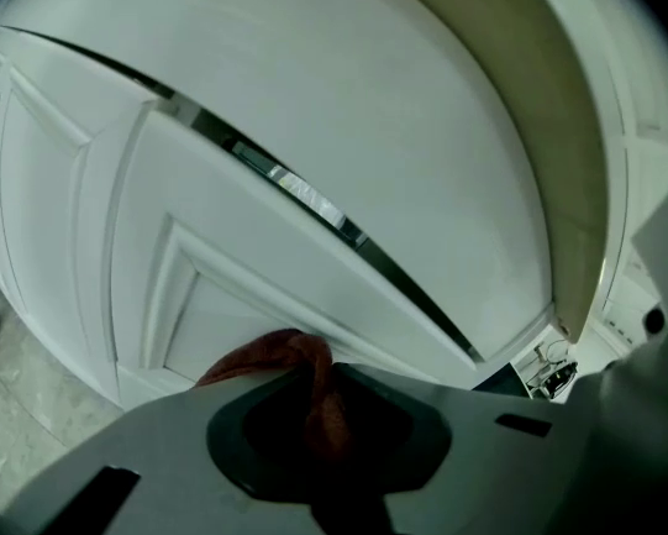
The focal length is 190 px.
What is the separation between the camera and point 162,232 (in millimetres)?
61

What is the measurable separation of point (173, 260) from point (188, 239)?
0.016m

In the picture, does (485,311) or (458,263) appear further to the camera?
(485,311)

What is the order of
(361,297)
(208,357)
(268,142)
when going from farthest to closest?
1. (208,357)
2. (361,297)
3. (268,142)

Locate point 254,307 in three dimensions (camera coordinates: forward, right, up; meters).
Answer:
(0.089, -0.040, -0.020)

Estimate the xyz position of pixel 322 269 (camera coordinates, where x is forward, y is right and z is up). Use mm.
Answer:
(78, -5, -1)

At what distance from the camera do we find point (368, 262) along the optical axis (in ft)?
0.273

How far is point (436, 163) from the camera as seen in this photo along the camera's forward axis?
0.066 meters

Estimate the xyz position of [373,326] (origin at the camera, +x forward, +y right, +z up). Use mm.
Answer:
(98, 22, -32)

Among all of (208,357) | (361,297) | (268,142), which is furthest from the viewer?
(208,357)

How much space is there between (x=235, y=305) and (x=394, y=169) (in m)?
0.096

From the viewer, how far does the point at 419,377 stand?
138 millimetres

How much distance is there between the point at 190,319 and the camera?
89mm

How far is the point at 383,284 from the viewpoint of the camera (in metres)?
0.085

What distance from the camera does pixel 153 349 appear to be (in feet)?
0.317

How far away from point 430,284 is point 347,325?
0.161 feet

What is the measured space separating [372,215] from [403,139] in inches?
1.25

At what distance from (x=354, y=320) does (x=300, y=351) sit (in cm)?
3.4

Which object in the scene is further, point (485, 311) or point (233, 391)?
point (485, 311)

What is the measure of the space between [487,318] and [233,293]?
0.165m

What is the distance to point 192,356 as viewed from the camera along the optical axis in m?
0.107

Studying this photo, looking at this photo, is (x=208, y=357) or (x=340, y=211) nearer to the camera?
(x=340, y=211)

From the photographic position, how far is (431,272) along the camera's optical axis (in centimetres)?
9.0
